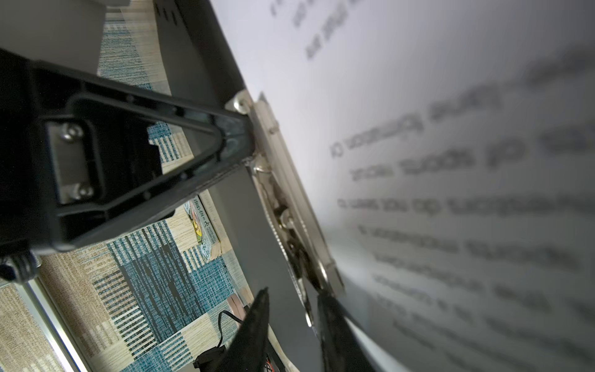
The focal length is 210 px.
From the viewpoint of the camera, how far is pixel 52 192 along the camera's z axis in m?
0.082

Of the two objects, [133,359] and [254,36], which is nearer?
[254,36]

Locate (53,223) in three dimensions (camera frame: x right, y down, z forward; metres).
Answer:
(-0.094, 0.014, 0.081)

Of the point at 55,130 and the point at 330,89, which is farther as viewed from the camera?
the point at 55,130

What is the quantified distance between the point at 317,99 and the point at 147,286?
30.28 inches

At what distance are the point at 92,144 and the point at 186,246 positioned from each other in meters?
0.650

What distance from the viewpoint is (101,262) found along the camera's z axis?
55.8cm

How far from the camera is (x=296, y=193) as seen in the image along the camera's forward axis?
85mm

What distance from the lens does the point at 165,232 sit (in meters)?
0.629

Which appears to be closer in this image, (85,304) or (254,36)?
(254,36)

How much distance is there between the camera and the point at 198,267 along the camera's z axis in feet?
2.223

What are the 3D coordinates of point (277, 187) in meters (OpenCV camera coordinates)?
(-0.007, 0.002, 0.092)

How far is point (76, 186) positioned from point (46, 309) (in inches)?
27.12

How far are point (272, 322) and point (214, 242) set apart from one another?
0.269 meters

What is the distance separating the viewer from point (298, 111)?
2.43 inches

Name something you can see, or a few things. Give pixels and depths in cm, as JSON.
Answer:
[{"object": "metal spine clip", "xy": [290, 193], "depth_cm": 8.6}]

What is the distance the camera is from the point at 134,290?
1.956 ft

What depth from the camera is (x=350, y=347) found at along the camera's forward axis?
0.207ft
